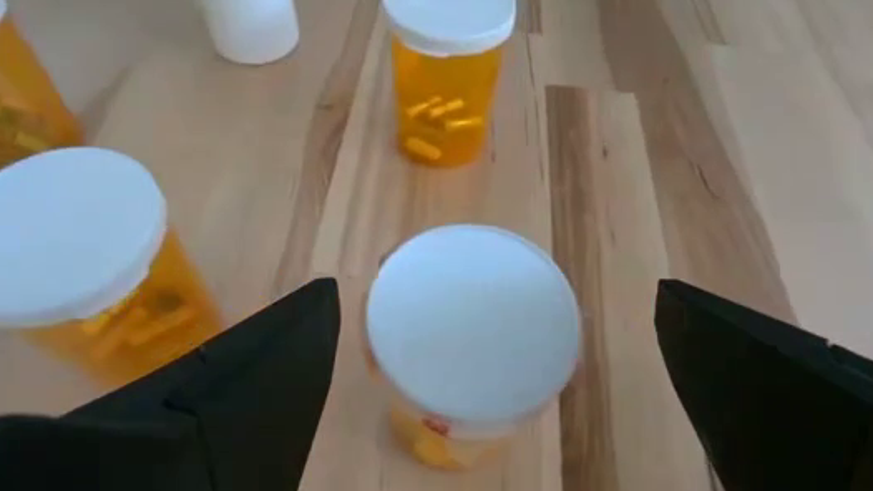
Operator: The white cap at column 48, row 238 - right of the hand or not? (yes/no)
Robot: No
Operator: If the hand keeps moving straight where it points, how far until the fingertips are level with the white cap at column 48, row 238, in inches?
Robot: Approximately 0.5 inches
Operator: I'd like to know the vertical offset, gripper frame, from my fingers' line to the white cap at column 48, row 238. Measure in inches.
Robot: Up by 0.3 inches
